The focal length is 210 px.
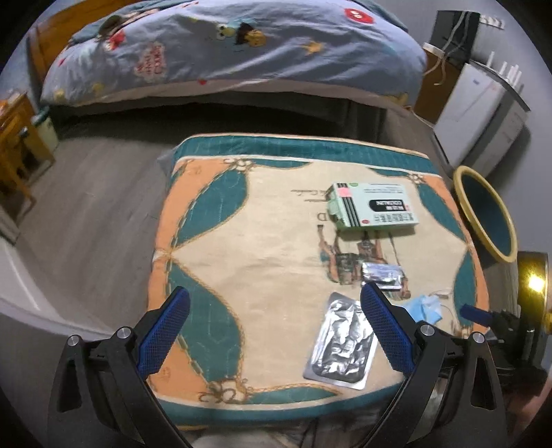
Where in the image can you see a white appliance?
(480, 114)

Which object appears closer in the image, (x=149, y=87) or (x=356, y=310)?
(x=356, y=310)

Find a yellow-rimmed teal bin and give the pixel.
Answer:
[486, 214]

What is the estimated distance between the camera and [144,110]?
0.80 meters

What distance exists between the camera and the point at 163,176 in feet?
1.93

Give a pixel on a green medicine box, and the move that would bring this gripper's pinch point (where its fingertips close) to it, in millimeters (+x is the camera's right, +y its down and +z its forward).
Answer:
[373, 210], offset (130, -57, 133)

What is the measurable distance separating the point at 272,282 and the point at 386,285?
0.453 feet

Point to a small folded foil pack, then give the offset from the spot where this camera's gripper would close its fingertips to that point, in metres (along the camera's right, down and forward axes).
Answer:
[383,274], offset (0.129, 0.021, 0.097)

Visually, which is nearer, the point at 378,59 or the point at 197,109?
the point at 378,59

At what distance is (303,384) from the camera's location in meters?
0.17

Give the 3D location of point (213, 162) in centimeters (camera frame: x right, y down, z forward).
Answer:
(-9.7, -9.9, 30.5)

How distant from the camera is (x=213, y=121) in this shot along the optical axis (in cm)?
74.6

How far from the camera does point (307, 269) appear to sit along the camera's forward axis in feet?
0.77

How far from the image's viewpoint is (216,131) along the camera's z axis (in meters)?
0.71

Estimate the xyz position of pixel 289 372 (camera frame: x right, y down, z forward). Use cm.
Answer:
(1.3, 14.1, 17.2)

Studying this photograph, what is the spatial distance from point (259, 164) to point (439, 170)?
0.95 metres

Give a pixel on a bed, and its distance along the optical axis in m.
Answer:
[224, 52], 0.423 m

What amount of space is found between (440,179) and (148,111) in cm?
117.8

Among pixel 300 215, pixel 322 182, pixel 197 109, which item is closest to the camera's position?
pixel 300 215

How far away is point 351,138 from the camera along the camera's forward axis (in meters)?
0.54

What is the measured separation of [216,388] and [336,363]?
0.12 meters

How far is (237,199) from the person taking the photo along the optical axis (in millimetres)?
275

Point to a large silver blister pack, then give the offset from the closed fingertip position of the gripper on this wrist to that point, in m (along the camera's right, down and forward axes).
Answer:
(343, 345), offset (0.068, 0.083, 0.051)
